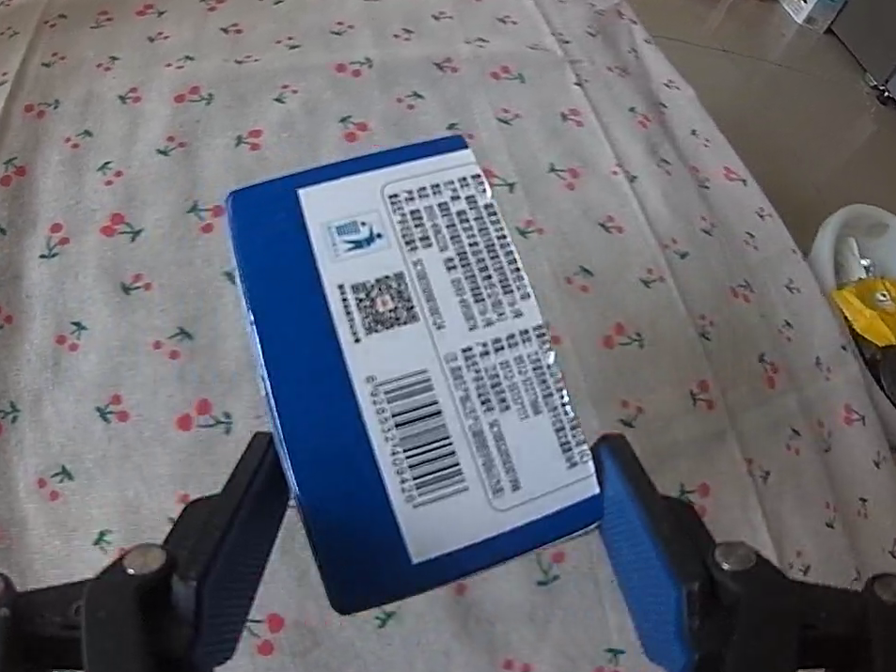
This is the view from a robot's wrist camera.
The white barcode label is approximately 4 cm in width.
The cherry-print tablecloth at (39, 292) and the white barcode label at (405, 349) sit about 16 cm from each other.
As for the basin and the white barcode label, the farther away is the basin.
